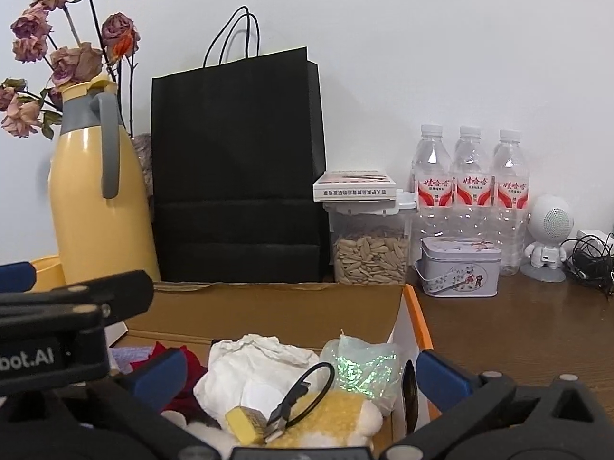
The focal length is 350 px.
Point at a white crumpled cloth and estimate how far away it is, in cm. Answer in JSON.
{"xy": [264, 367], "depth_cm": 24.1}
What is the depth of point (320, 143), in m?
0.47
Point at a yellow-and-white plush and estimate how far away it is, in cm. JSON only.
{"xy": [330, 419], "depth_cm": 17.3}
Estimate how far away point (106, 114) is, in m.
0.32
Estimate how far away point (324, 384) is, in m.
0.21
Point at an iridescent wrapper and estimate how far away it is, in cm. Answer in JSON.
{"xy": [363, 367], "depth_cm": 22.1}
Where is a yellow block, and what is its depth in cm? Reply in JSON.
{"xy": [245, 424], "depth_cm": 16.8}
